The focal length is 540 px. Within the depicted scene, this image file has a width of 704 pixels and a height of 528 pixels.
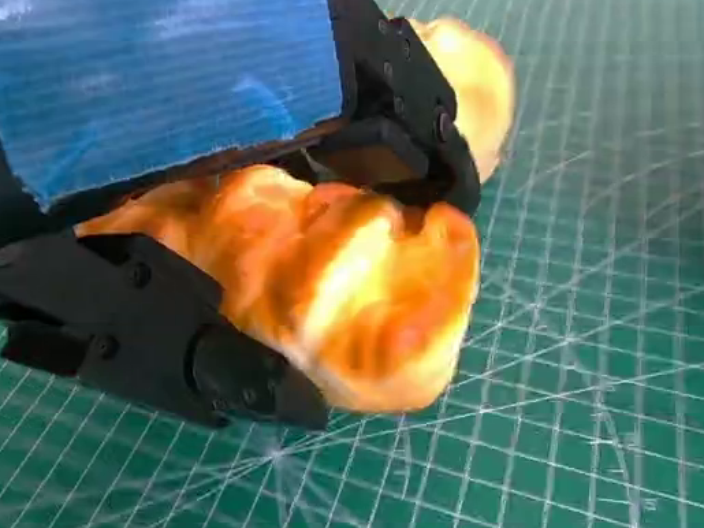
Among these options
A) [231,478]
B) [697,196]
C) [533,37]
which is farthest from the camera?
[533,37]

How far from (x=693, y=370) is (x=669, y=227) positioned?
0.055 meters

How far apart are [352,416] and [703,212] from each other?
0.138 m

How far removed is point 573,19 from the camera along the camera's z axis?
0.915 feet

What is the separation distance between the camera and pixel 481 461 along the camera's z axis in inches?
5.31

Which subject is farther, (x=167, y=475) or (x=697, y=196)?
(x=697, y=196)

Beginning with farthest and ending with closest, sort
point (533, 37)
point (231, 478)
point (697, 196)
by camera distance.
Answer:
1. point (533, 37)
2. point (697, 196)
3. point (231, 478)

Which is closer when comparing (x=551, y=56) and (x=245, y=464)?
(x=245, y=464)

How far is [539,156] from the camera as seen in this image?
21.1 centimetres

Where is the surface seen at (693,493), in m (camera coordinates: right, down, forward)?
(0.080, 0.054, 0.126)

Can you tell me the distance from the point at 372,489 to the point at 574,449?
0.170 ft

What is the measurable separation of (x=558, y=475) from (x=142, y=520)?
0.104 metres

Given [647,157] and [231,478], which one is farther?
[647,157]

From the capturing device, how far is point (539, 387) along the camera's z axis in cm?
14.7

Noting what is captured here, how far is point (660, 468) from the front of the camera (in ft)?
0.429

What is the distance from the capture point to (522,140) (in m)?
0.219

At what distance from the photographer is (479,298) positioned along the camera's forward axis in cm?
16.9

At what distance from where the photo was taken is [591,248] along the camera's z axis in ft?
0.586

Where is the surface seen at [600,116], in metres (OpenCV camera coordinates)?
(0.101, -0.060, 0.225)

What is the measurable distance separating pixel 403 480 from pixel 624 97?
0.188 m

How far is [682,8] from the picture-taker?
0.904ft

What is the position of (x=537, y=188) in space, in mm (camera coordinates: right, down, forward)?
(68, -28, 200)

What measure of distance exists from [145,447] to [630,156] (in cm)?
19.6
